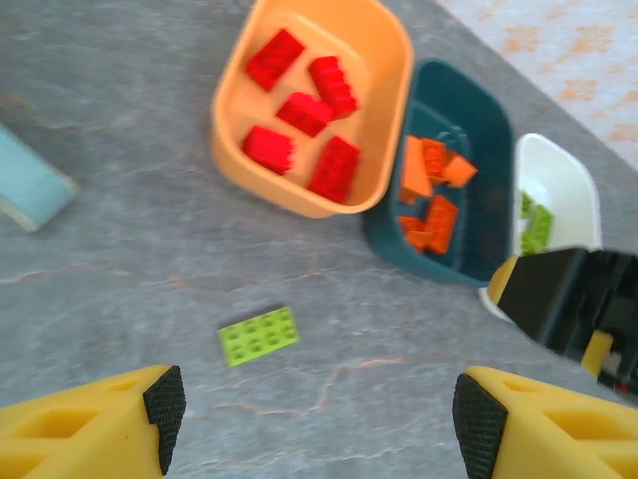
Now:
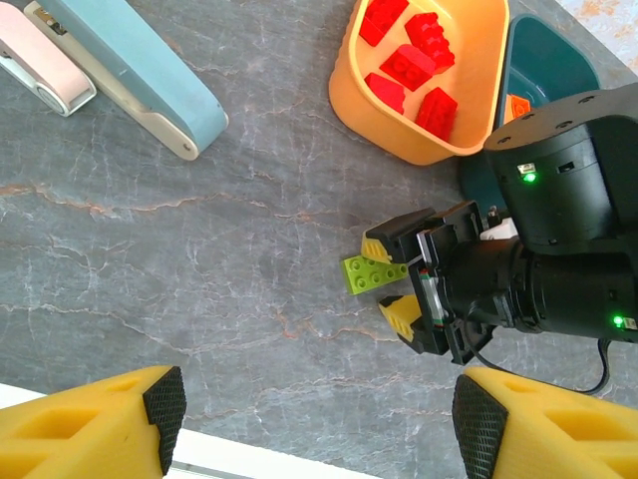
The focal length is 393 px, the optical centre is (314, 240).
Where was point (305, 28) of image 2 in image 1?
[189, 76]
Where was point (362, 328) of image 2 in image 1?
[242, 402]
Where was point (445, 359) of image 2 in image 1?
[342, 427]
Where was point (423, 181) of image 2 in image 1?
[321, 233]
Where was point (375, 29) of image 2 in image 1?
[266, 75]
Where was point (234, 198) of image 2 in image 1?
[91, 268]
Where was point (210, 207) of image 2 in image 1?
[60, 280]
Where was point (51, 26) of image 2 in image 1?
out of view
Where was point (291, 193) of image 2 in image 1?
[162, 257]
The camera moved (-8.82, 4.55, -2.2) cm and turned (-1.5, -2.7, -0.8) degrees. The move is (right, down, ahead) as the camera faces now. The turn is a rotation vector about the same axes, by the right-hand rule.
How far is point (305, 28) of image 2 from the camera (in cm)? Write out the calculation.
In image 1: (189, 76)
Lens distortion: small
Corrected for the turn = (189, 76) rotated by (1.5, 2.7, 0.8) degrees = (210, 65)
Disparity in x = 210 - 305 = -95 px
Pixels from centre = 210 - 314 = -104 px
Depth = (focal length * move right - pixels from centre * move ahead) / disparity = (393 * (-8.82) - (-104) * (-2.2)) / (-95) = (-3466.26 - 228.8) / (-95) = -3695.06 / (-95) = 38.9 cm
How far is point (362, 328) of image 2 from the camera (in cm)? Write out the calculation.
In image 1: (242, 402)
Lens distortion: small
Corrected for the turn = (242, 402) rotated by (1.5, 2.7, 0.8) degrees = (259, 388)
Disparity in x = 259 - 362 = -103 px
Pixels from centre = 259 - 314 = -55 px
Depth = (focal length * move right - pixels from centre * move ahead) / disparity = (393 * (-8.82) - (-55) * (-2.2)) / (-103) = (-3466.26 - 121) / (-103) = -3587.26 / (-103) = 34.8 cm
